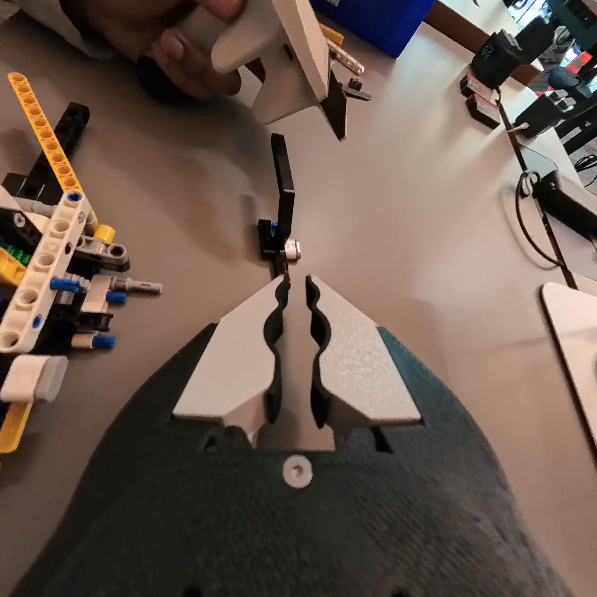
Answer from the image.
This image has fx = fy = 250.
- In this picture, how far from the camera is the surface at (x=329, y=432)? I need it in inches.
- Around 5.9 inches.
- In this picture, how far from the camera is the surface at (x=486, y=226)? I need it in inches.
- Around 11.6 inches.
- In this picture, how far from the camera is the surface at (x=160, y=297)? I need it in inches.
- Around 5.7 inches.
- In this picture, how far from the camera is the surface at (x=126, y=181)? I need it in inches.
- Around 6.5 inches.
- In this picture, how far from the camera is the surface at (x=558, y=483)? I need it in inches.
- Around 7.5 inches.
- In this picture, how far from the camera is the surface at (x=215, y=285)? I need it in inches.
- Around 6.3 inches.
